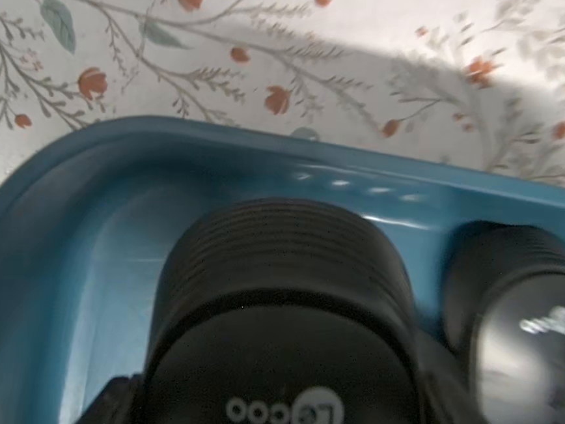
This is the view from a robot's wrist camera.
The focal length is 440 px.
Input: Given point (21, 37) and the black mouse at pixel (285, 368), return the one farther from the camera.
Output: Point (21, 37).
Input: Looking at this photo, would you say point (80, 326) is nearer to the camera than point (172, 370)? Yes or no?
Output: No.
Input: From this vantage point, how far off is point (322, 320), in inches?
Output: 3.2 inches.
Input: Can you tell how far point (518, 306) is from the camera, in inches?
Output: 6.8 inches.
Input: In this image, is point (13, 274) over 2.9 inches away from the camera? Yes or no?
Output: Yes.
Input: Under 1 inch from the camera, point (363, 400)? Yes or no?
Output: No.
